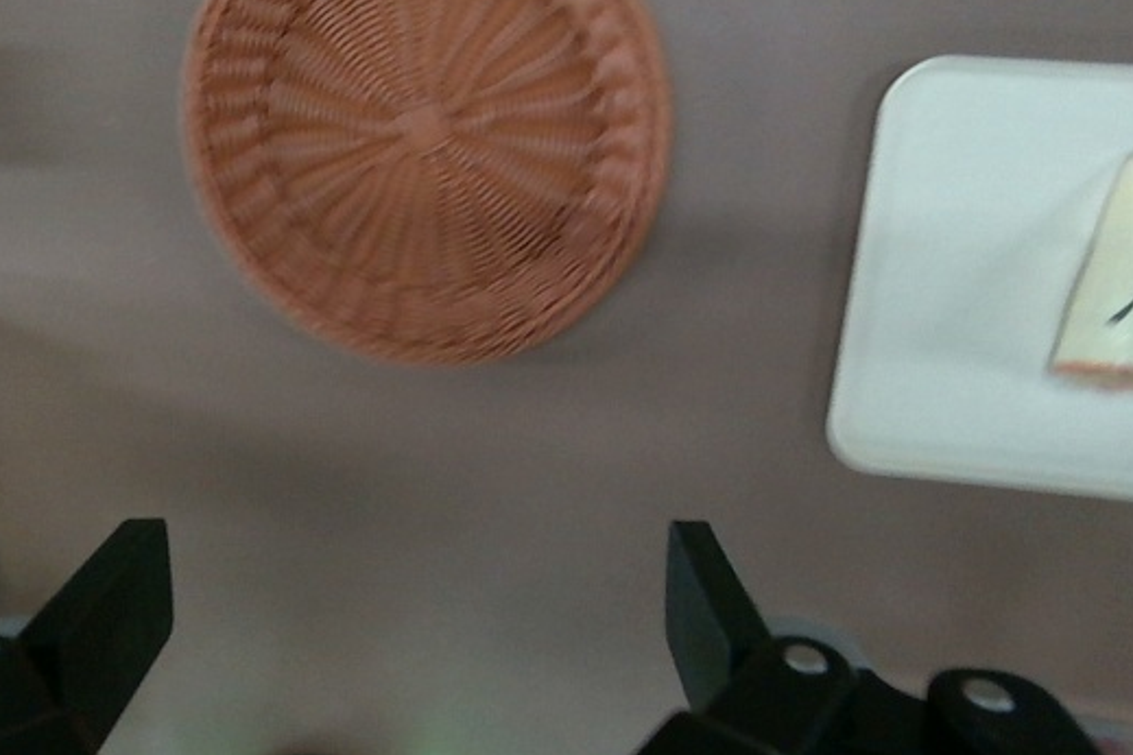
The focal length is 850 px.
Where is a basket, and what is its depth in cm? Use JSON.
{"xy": [422, 118], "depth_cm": 54.0}
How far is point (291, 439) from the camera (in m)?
0.625
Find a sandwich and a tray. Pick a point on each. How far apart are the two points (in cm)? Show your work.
Sandwich: pixel (1127, 276), depth ≈ 50.7 cm
Tray: pixel (963, 276), depth ≈ 52.3 cm
Difference in the image plane ≈ 9.1 cm
Depth difference = 52.3 − 50.7 = 1.6 cm
Total distance = √(difference in the image plane² + depth difference²) = √(9.1² + 1.6²) = 9.2 cm
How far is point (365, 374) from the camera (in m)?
0.602
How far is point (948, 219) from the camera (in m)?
0.515
